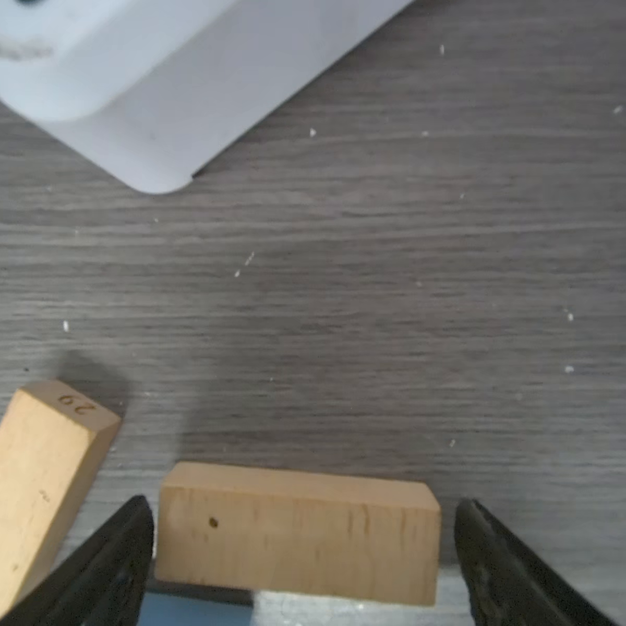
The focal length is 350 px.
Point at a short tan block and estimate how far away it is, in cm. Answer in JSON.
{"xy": [296, 533], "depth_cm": 8.5}
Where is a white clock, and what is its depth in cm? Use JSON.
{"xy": [128, 81], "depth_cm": 6.1}
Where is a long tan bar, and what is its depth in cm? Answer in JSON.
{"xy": [14, 498], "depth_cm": 9.7}
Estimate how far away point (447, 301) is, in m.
0.103
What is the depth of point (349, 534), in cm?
8.4
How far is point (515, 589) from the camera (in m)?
0.063
